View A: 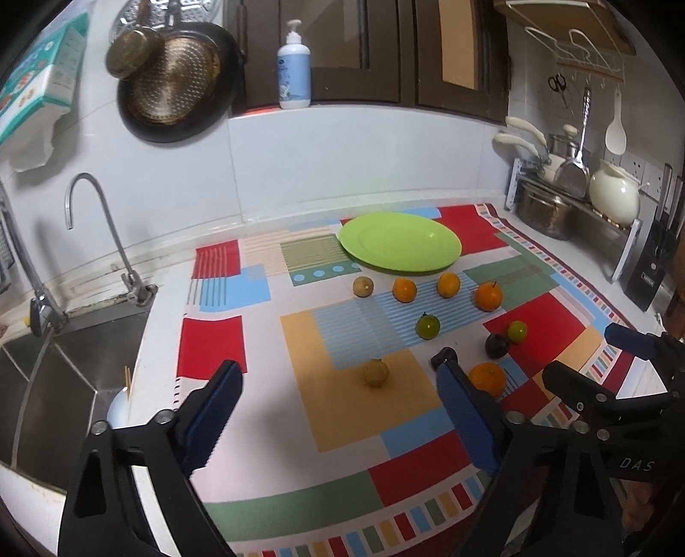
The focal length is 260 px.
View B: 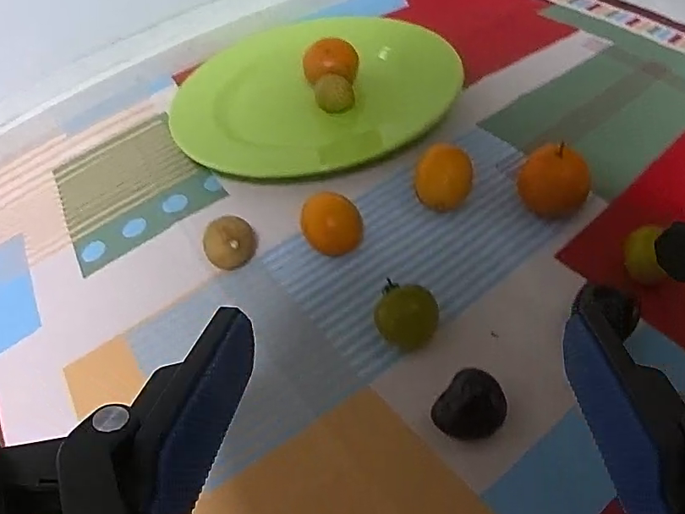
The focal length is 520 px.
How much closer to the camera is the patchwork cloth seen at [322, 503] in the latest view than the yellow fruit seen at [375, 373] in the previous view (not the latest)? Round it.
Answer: 7 cm.
